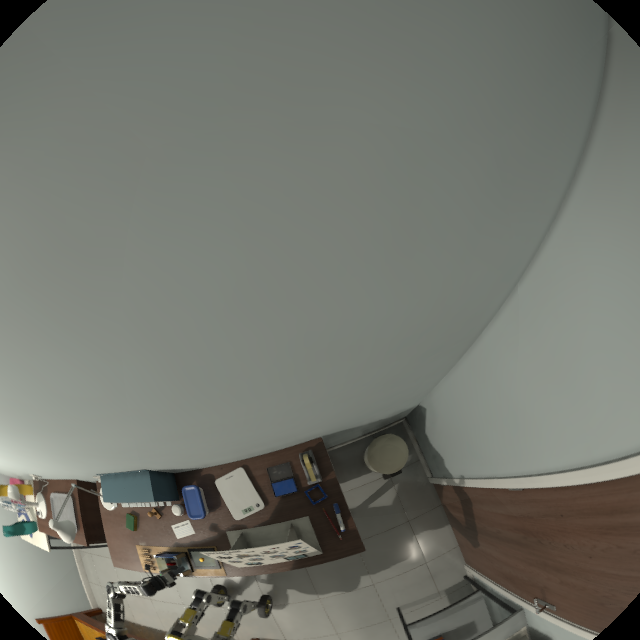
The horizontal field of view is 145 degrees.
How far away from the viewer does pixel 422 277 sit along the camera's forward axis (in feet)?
1.051

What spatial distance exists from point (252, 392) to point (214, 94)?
42.9 centimetres

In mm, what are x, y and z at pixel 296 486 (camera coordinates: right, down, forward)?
(-101, 714, 923)

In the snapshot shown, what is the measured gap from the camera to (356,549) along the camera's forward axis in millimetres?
747

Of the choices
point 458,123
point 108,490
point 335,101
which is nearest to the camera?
point 335,101

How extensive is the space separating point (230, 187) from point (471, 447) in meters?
1.195

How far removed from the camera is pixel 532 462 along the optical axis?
0.495 meters

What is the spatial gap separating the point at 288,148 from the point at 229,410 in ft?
1.549

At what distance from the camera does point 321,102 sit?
122mm

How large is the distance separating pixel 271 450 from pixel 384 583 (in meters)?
1.436

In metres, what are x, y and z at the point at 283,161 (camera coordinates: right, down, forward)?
(-0.025, -0.109, 0.150)

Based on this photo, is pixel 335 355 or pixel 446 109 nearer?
pixel 446 109

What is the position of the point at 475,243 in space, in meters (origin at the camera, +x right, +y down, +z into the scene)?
(0.217, -0.107, 0.297)

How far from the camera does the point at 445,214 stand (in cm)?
23.8

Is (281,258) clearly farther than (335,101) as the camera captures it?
Yes

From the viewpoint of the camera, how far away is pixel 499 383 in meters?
0.632

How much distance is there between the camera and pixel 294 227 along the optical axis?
0.654ft

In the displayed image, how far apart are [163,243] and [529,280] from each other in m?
0.658

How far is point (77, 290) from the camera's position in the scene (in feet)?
0.501

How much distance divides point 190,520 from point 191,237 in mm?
1336

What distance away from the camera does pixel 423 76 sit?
0.113m

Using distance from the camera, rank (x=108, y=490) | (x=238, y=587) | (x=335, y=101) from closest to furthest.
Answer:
(x=335, y=101)
(x=108, y=490)
(x=238, y=587)

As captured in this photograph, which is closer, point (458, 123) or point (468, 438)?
point (458, 123)
